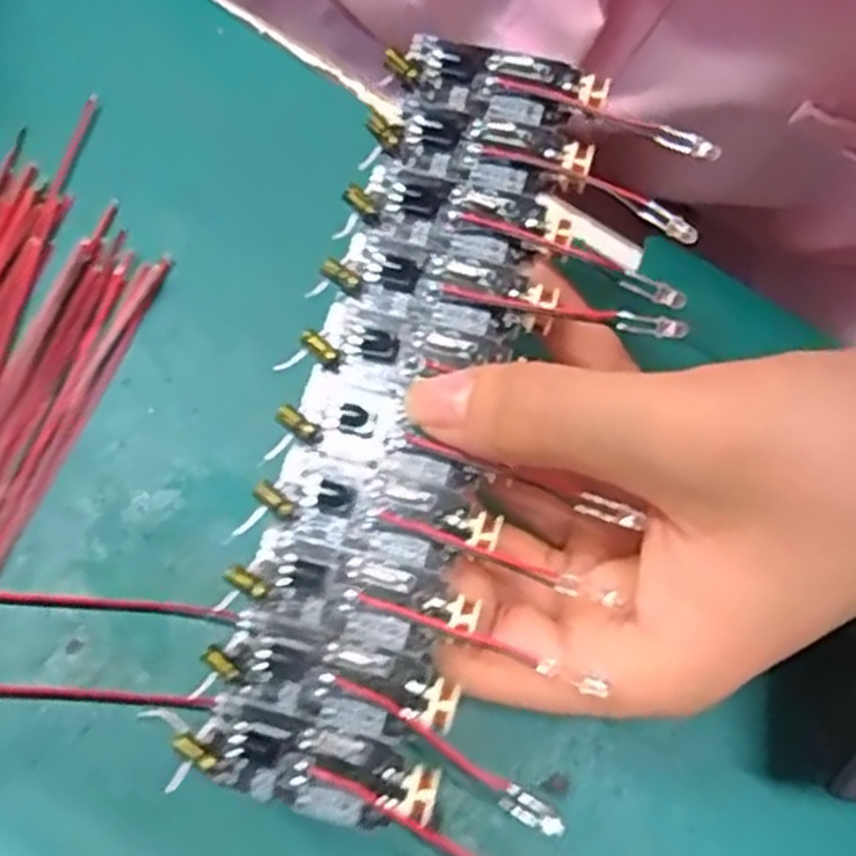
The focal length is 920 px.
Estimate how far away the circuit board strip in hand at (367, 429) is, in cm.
18.1
